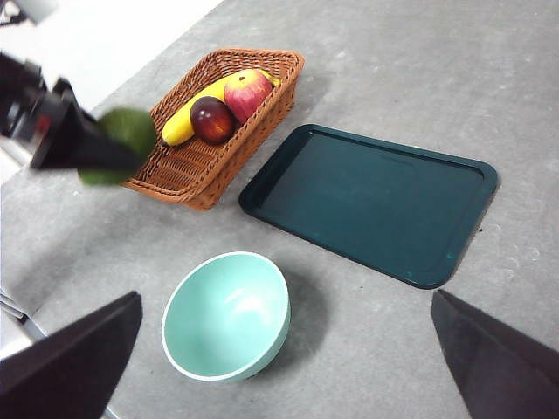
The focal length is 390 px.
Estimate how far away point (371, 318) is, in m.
0.363
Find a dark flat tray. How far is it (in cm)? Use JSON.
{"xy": [370, 202], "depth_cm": 44.1}
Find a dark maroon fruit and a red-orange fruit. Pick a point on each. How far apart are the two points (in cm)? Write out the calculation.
Dark maroon fruit: pixel (212, 120), depth: about 53.7 cm
Red-orange fruit: pixel (247, 92), depth: about 53.2 cm
Offset across the image: about 6.0 cm
Depth offset = 53.7 - 53.2 = 0.5 cm
Distance = sqrt(offset across the image^2 + depth offset^2) = sqrt(6.0^2 + 0.5^2) = 6.0 cm
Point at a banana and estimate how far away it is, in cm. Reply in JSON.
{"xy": [180, 127], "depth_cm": 57.1}
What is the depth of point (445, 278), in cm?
35.9
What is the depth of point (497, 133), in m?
0.452
